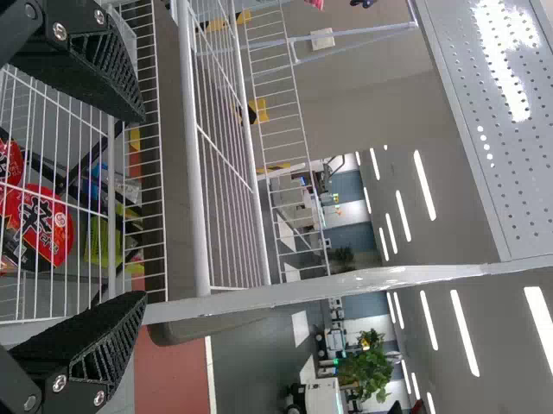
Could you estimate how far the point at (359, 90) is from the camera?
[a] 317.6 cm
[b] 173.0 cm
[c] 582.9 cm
b
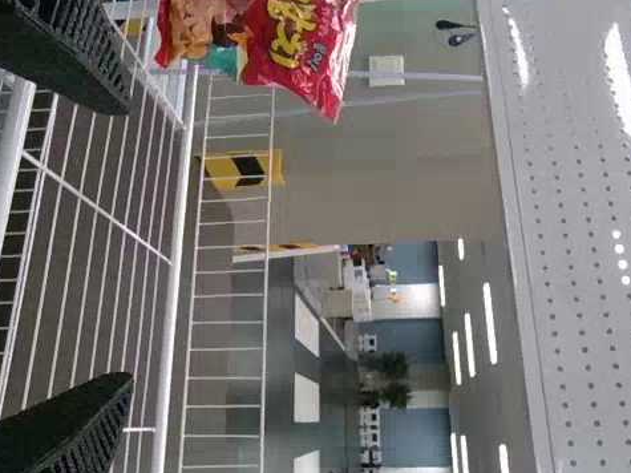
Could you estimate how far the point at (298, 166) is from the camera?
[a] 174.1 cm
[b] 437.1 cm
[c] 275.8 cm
a
